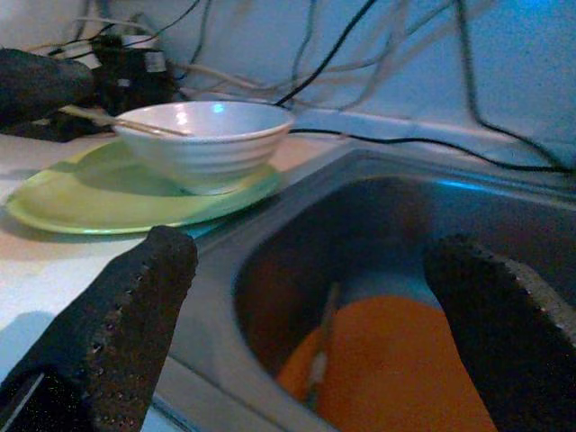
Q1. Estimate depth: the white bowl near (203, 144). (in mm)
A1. Somewhere near 272 millimetres.

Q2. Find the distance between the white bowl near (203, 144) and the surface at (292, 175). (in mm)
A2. Around 147 millimetres, point to point.

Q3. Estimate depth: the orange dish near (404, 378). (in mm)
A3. Maybe 290 millimetres.

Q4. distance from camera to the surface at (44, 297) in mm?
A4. It's about 207 millimetres away.

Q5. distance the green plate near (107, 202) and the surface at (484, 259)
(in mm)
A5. Close to 304 millimetres.

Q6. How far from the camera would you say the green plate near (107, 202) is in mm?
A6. Somewhere near 309 millimetres.

